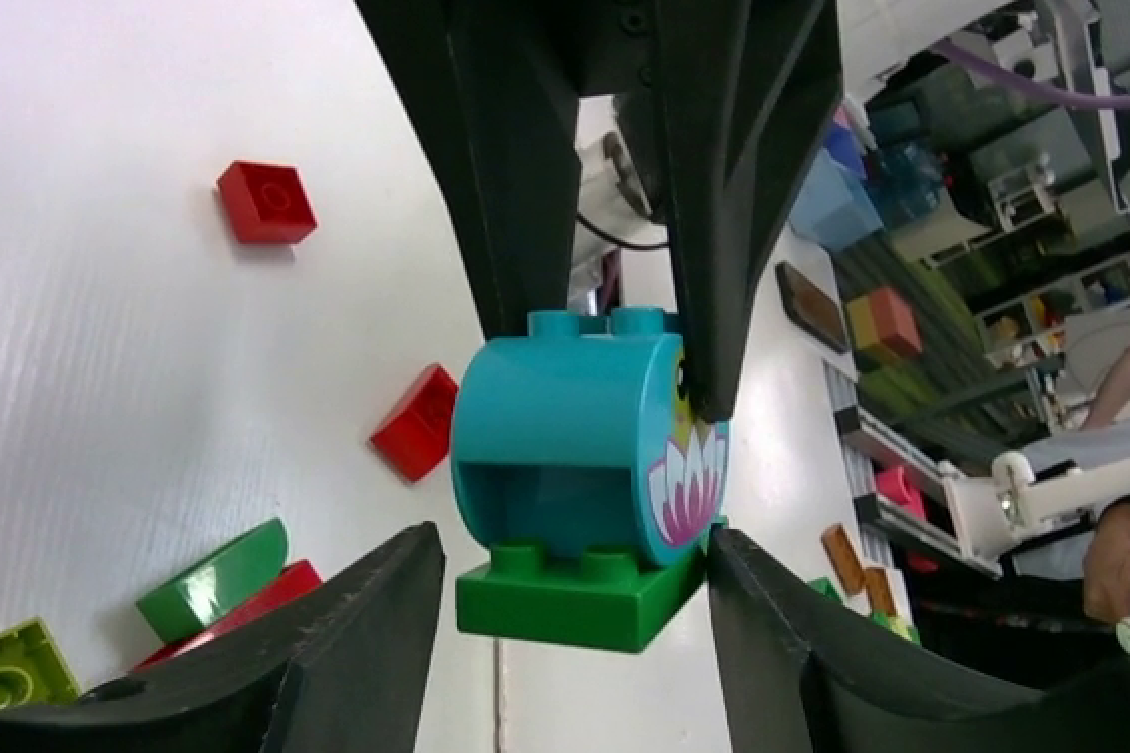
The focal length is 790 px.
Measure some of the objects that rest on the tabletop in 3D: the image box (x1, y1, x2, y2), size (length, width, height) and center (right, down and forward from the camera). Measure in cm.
- red toy block: [218, 162, 317, 244], [3.3, 3.3, 2.2], [-14.0, -7.7, 38.3] cm

